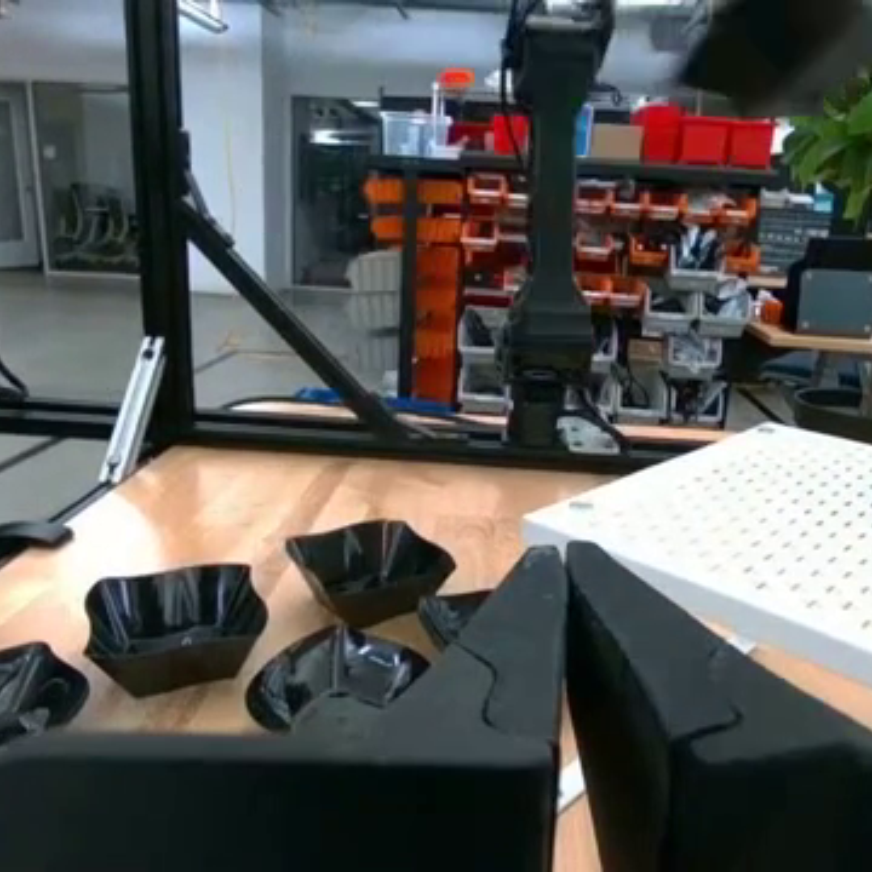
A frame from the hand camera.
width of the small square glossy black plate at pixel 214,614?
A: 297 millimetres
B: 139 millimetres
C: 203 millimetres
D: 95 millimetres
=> D
